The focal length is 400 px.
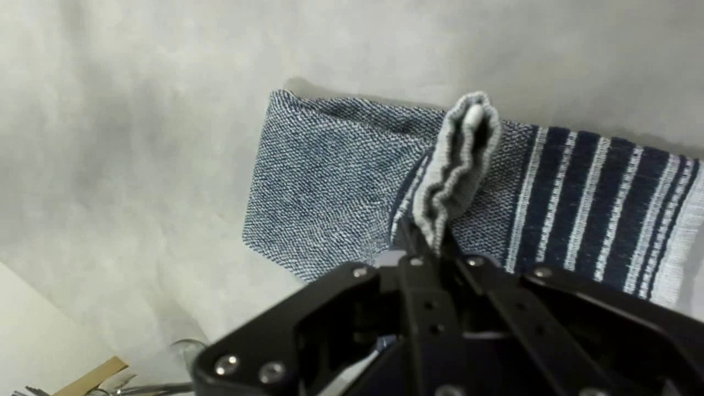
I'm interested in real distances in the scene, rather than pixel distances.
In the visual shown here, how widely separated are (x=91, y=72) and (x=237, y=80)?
10.34 inches

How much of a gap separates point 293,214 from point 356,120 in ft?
0.349

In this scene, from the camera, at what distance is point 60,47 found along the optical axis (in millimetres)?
576

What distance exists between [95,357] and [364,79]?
61.0 centimetres

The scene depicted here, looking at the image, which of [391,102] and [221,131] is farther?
[221,131]

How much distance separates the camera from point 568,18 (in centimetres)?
29.7

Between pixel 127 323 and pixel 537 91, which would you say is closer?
pixel 537 91

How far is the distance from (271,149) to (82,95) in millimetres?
364

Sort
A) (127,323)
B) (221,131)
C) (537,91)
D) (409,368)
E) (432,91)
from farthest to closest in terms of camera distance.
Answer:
(127,323)
(221,131)
(432,91)
(537,91)
(409,368)

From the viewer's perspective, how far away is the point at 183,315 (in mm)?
534

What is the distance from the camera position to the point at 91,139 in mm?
571

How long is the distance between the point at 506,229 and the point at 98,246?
22.70 inches

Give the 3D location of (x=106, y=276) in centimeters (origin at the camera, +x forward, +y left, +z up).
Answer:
(59.9, 36.3, -11.4)

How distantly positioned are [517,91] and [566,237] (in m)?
0.119

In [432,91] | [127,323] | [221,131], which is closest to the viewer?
[432,91]

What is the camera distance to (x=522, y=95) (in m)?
0.317

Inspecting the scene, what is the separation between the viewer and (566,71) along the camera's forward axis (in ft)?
0.994

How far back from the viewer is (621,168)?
0.275 metres

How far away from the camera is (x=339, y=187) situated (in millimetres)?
360

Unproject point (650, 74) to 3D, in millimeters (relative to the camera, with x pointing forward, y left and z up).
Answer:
(282, -209, 88)

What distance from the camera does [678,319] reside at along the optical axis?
9.9 cm

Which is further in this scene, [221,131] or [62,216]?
[62,216]

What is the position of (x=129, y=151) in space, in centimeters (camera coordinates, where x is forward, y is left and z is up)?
(53.6, 29.5, 6.4)
